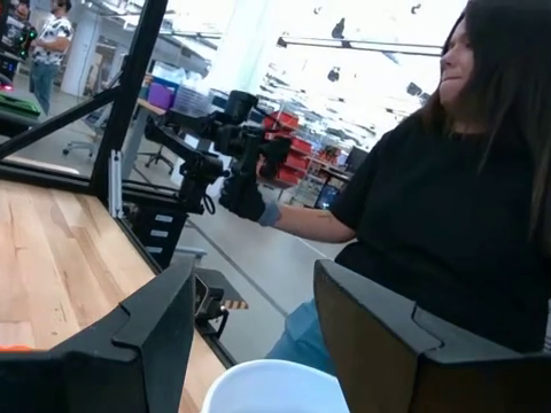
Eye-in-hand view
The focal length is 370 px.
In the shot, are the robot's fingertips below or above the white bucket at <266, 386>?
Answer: above
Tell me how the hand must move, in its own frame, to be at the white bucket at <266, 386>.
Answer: 1.9 cm right, 13.7 cm down, 9.3 cm forward
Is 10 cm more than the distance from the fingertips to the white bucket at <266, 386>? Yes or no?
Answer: no
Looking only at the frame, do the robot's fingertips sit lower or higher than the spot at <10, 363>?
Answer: higher
